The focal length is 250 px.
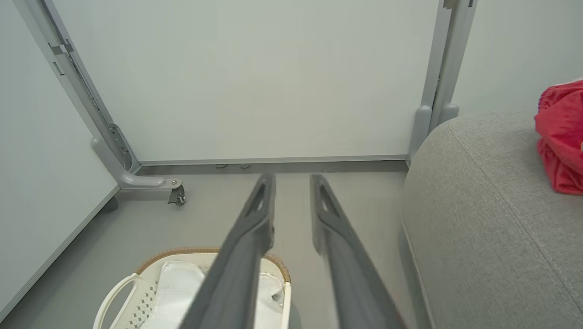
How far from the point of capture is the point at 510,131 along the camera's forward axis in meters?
0.35

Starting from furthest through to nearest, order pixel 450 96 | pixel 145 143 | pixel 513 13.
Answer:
pixel 145 143 → pixel 450 96 → pixel 513 13

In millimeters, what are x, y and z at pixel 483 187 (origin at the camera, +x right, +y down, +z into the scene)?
(235, 28, 305)

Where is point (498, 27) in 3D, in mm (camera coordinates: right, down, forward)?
(468, -309, 571)

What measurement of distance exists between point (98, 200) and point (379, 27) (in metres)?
0.91

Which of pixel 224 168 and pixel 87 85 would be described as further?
pixel 224 168

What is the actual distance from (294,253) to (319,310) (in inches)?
6.10

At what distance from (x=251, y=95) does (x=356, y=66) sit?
29.2 cm

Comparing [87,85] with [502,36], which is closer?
[502,36]

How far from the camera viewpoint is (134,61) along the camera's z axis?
2.292ft

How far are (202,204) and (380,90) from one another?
63.7cm

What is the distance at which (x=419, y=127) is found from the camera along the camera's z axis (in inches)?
28.34

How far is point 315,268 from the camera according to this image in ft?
1.91

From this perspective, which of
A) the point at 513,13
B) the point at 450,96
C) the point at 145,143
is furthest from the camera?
the point at 145,143

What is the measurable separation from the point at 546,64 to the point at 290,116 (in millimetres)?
643

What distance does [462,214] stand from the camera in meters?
0.32

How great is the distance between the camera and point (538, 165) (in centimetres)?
28.4

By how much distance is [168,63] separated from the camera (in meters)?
0.69

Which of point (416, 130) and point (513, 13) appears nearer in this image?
point (513, 13)

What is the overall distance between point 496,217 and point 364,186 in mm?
525

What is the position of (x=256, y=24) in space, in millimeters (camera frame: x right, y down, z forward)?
(-84, -339, 622)

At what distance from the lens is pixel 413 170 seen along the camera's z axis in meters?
0.48

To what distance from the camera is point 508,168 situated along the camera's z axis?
30.1 cm
